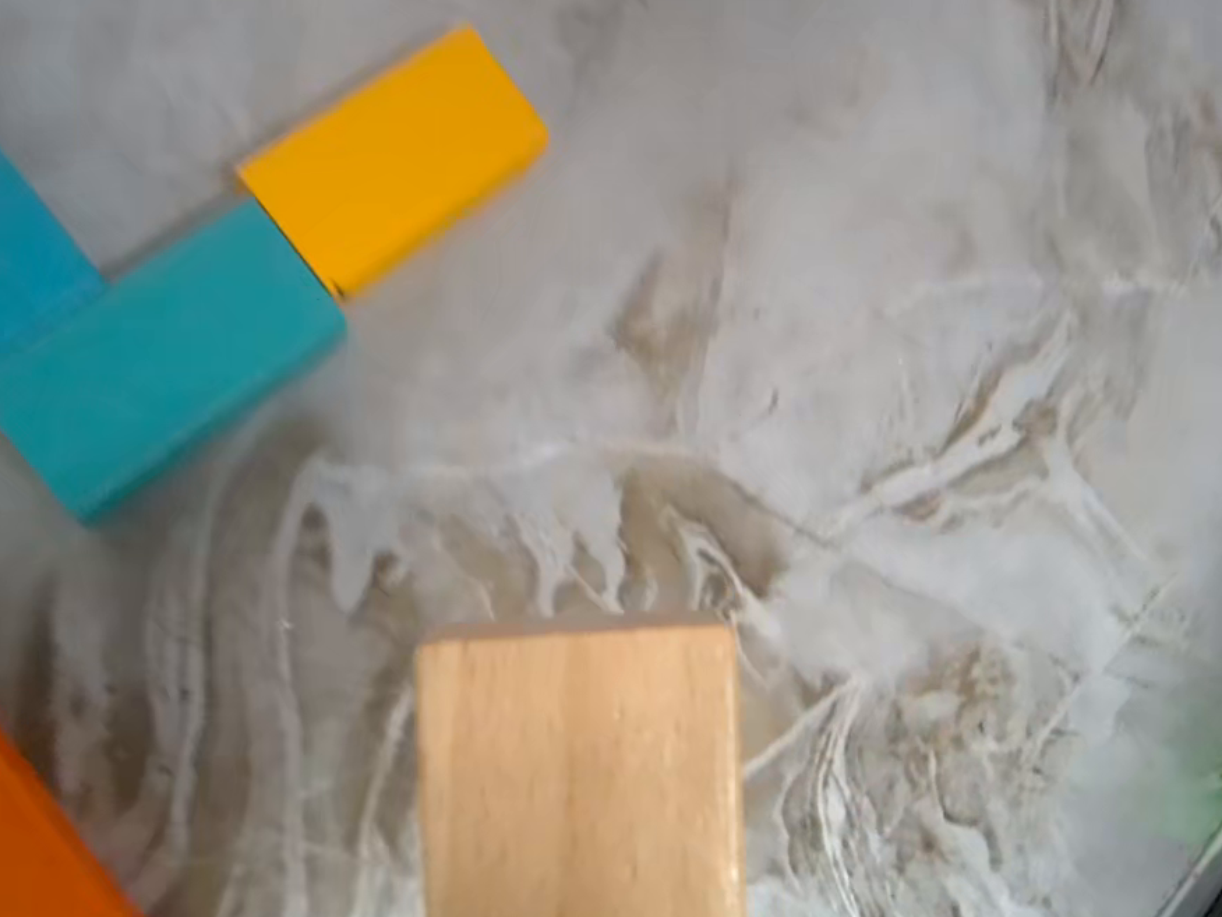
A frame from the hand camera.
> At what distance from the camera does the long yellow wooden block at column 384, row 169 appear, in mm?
191 mm
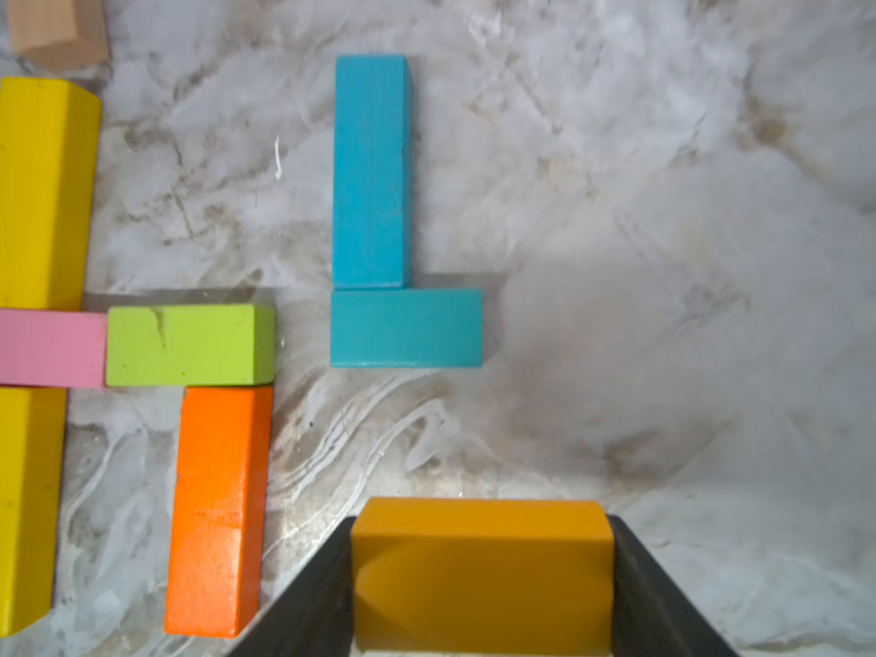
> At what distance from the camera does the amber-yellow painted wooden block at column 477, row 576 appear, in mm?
83 mm
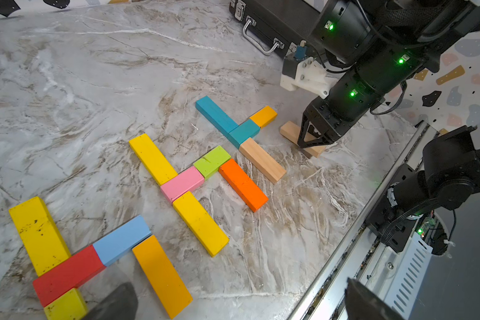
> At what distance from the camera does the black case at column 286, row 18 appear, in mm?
539 mm
